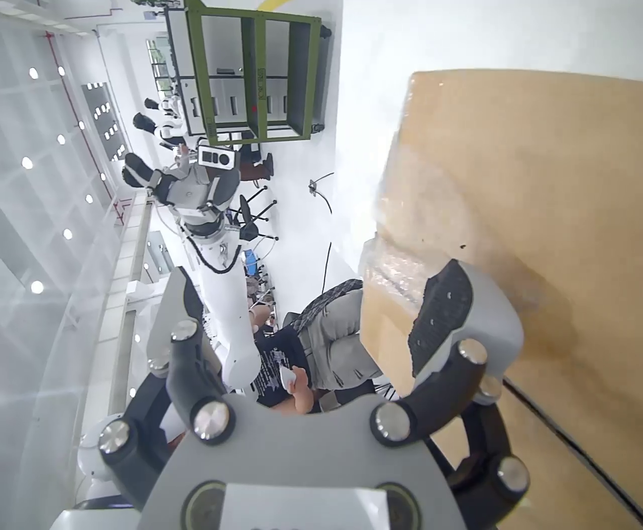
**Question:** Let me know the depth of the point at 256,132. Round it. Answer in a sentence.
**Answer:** In camera coordinates, the point at 256,132 has a depth of 1.57 meters.

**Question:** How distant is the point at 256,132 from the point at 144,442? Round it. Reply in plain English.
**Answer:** Straight-line distance, the point at 144,442 to the point at 256,132: 1.77 meters.

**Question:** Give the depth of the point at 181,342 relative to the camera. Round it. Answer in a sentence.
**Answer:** Looking through the camera, the point at 181,342 is about 0.08 meters away.

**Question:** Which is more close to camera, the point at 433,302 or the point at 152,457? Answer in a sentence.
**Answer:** Checking the point at 433,302 against the point at 152,457, the one with less depth is the point at 152,457.

